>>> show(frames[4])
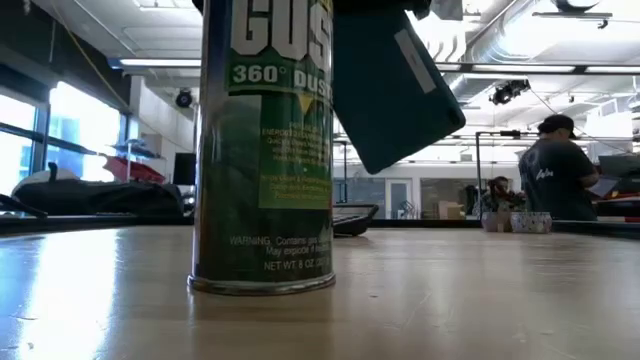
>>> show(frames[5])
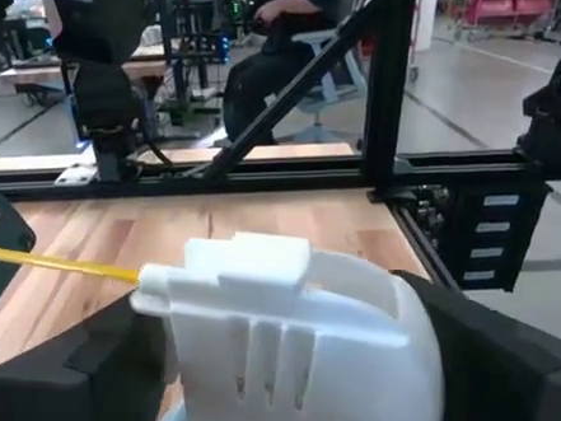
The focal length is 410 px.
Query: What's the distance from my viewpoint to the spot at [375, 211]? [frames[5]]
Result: ~54.2 cm
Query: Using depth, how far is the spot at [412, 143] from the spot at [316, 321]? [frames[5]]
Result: ~306.1 cm
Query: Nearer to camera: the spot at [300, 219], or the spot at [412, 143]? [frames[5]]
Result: the spot at [300, 219]
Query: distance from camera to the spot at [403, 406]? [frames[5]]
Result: ~7.5 cm
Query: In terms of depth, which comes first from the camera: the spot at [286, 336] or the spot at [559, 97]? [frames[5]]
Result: the spot at [286, 336]
